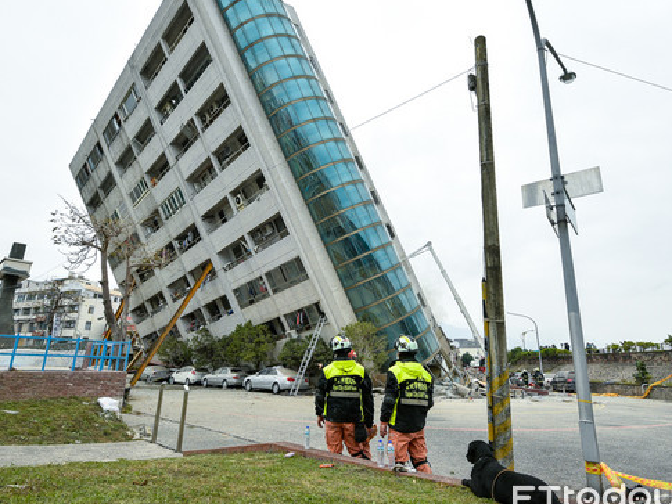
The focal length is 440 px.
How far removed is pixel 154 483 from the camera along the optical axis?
454 cm

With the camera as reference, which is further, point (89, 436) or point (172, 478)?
point (89, 436)

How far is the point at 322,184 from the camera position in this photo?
2953 cm

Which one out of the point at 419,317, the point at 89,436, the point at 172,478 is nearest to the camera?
the point at 172,478

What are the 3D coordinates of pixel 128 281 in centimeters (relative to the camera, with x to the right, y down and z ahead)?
(-1127, 161, 2408)

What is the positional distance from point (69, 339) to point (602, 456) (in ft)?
49.3

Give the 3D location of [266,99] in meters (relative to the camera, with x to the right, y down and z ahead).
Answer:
(-4.94, -10.96, 31.34)

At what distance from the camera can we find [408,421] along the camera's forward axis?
222 inches

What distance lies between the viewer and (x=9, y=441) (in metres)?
7.66

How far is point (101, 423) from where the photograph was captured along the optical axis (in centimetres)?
962

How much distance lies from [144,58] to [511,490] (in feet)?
144

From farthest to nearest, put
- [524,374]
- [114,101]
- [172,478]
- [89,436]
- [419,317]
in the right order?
1. [114,101]
2. [524,374]
3. [419,317]
4. [89,436]
5. [172,478]

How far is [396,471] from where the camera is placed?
5372 mm

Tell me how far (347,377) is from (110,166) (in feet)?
151

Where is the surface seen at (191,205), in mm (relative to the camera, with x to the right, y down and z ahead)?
(-11679, -3777, 35817)

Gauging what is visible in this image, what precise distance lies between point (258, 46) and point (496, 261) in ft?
102

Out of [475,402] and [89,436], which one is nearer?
[89,436]

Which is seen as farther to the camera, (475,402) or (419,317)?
(419,317)

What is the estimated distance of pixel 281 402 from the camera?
758 inches

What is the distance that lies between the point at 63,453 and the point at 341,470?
436cm

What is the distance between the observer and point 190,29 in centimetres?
3444

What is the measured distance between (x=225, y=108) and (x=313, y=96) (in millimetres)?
6932

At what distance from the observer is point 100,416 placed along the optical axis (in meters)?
10.4
